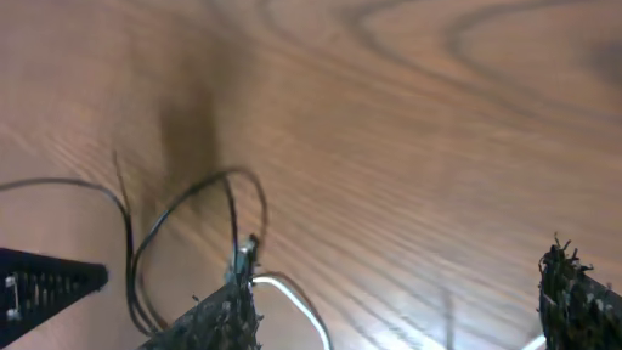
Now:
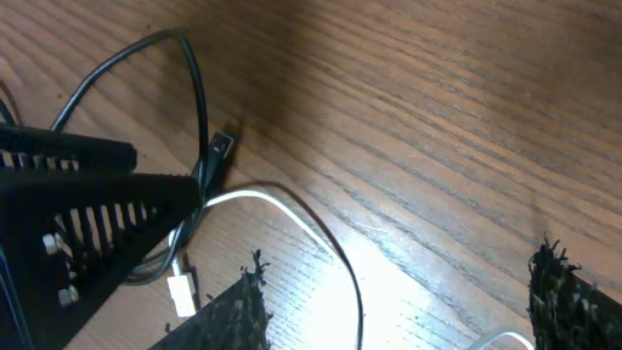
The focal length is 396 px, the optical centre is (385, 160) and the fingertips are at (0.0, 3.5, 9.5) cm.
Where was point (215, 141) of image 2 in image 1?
[243, 245]
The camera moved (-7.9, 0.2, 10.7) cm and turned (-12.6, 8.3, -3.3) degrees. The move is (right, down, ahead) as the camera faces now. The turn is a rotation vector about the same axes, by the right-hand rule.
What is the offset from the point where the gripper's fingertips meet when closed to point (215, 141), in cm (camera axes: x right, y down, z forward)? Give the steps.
Same point in image 1: (243, 245)
Lens distortion: small
With the camera's turn undone = (243, 245) rotated by (12.6, -8.3, 3.3) degrees = (175, 149)
Shift in x = 175 - 215 = -40 px
Pixels from centre = 175 - 385 = -210 px
Depth = (focal length × move right - pixels from centre × move ahead) / shift = (396 × (-7.9) - (-210) × 10.7) / (-40) = (-3128.4 - (-2247)) / (-40) = -881.4 / (-40) = 22.0 cm
Right of the camera = (x - centre x) × depth / focal length = (215 - 385) × 22.0 / 396 = -9.4 cm
Down from the camera = (y - centre y) × depth / focal length = (141 - 160) × 22.0 / 396 = -1.1 cm
From the fingertips = (right, down, depth) - fingertips = (-9.4, -1.1, 22.0) - (0.0, 3.5, 9.5) = (-9.4, -4.6, 12.5) cm
Would the fingertips close on that exact spot? no
